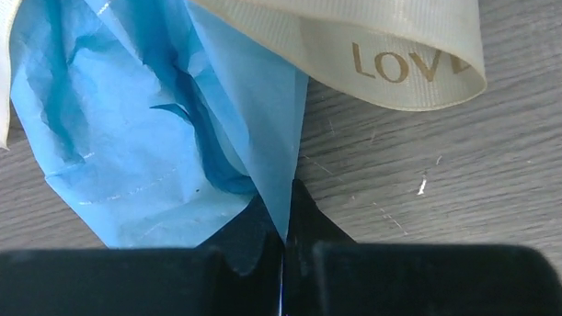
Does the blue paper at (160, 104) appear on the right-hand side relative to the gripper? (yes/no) no
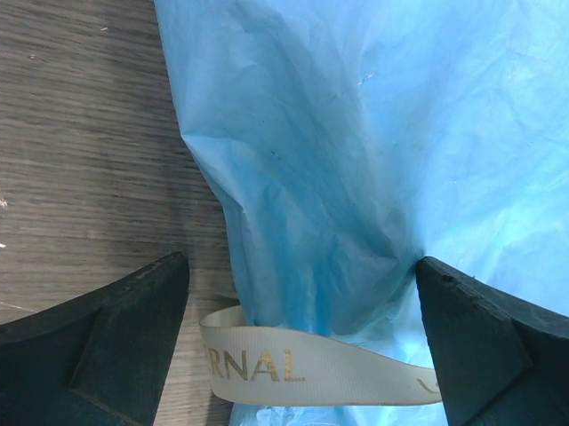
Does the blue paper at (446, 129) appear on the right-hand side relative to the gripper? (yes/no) yes
